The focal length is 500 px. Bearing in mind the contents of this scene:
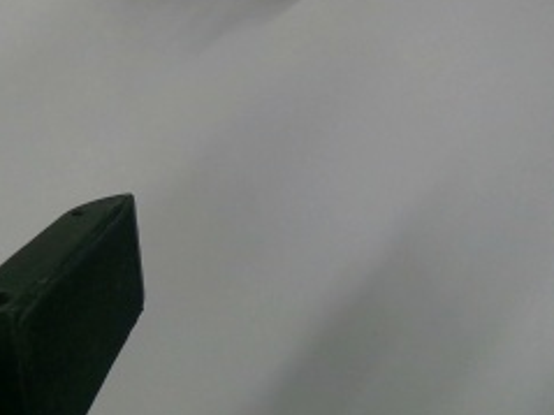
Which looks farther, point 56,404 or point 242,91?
point 242,91

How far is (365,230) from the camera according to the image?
0.582ft

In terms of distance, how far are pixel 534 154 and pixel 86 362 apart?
0.529 ft

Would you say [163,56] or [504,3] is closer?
[504,3]

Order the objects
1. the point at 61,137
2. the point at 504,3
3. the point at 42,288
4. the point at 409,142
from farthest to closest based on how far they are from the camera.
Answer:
the point at 61,137 → the point at 504,3 → the point at 409,142 → the point at 42,288

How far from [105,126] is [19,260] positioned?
166 mm

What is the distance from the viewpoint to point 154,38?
24.9 cm

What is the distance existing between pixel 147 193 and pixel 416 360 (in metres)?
0.120

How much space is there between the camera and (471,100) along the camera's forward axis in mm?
192

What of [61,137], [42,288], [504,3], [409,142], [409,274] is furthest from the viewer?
[61,137]

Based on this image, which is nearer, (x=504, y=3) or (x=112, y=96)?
(x=504, y=3)

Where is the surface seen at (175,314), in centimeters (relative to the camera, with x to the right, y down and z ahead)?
(-3.5, 3.7, 18.0)

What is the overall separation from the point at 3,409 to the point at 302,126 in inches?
6.16

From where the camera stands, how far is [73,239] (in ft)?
0.260

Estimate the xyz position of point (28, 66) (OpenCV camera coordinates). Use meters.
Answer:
(-0.127, -0.073, 0.261)

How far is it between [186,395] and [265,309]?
0.037 m

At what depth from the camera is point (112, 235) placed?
0.086 metres

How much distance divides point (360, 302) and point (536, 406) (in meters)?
0.059

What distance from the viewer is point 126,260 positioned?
91 mm

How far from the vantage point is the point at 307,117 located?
0.676 feet

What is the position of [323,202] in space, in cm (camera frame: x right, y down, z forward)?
(1.7, -0.2, 18.6)

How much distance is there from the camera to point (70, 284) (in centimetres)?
7.4

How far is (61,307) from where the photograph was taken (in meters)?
0.072
